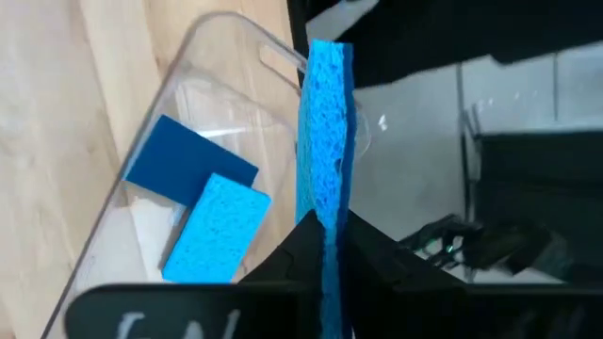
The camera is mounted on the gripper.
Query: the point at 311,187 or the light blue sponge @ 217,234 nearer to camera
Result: The point at 311,187 is in front.
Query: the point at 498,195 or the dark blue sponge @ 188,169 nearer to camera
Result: The dark blue sponge @ 188,169 is in front.
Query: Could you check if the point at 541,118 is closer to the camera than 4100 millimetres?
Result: yes
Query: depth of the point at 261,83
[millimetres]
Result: Approximately 329 millimetres.
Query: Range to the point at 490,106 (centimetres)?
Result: That's 224.6 centimetres.
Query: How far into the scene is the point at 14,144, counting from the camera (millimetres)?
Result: It's about 221 millimetres away.
